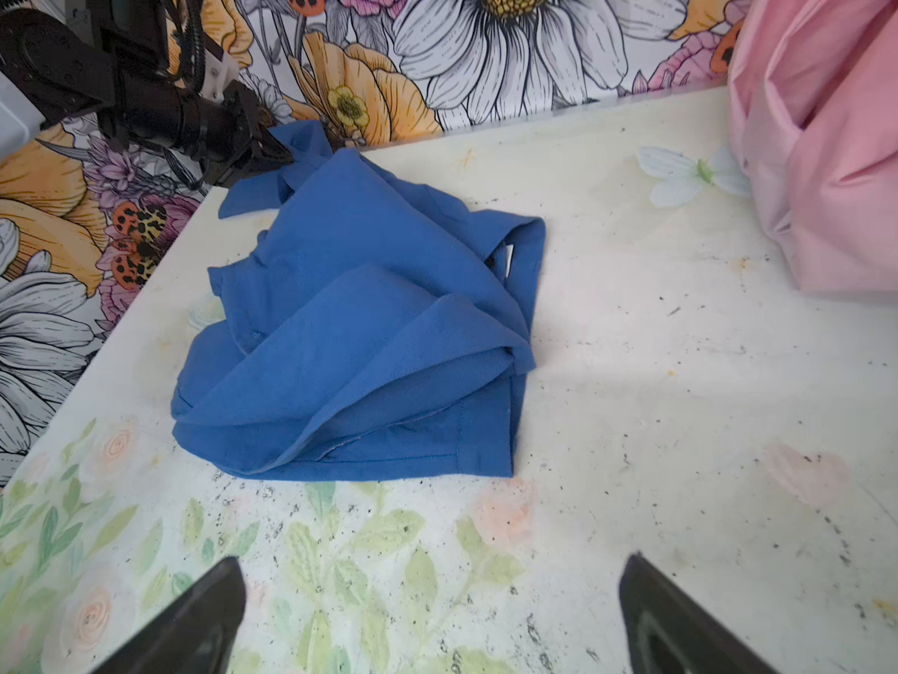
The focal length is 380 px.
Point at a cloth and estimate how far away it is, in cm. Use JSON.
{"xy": [356, 329], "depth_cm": 28.8}
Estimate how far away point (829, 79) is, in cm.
21.6
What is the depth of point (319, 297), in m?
0.303
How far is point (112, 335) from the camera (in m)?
0.589
